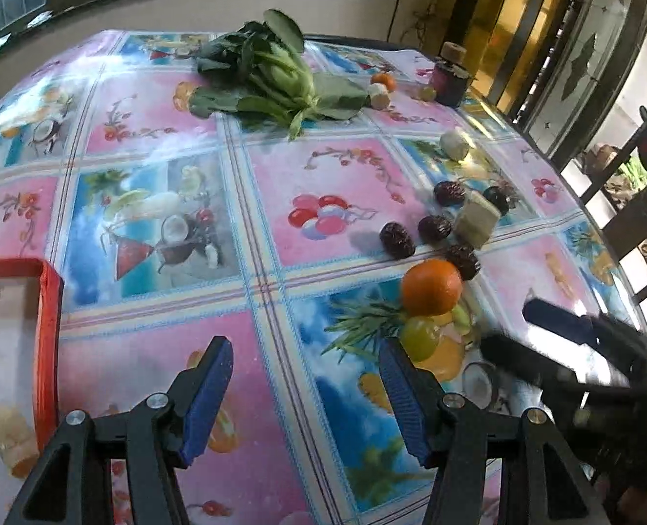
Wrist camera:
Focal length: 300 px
1. Distance between the surface at [372, 512] and the surface at [282, 309] please
(Unit: inches) Reply in plain English.
4.5 inches or so.
2. Next, the distance between the surface at [321, 164] and the surface at [446, 259]. (Unit: inches) Reply in plain English.
4.5 inches or so.
3. does the surface at [446, 259] sit further than 10 inches away from the lens
(yes/no)
No
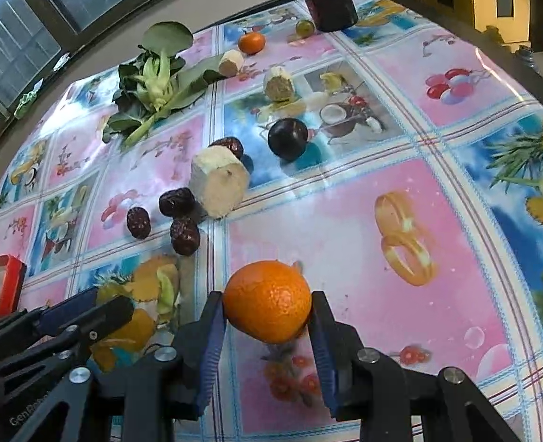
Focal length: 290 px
4. Distance between the surface at [280, 116] and the surface at [165, 225] please
(Unit: inches) Reply in plain English.
4.5 inches or so.
5. Next, the distance between the surface at [444, 316] and the surface at [459, 91]. (Unit: inches) Reply in plain English.
5.9 inches or so.
6. does the surface at [459, 257] sit further than 8.9 inches away from the lens
(yes/no)
No
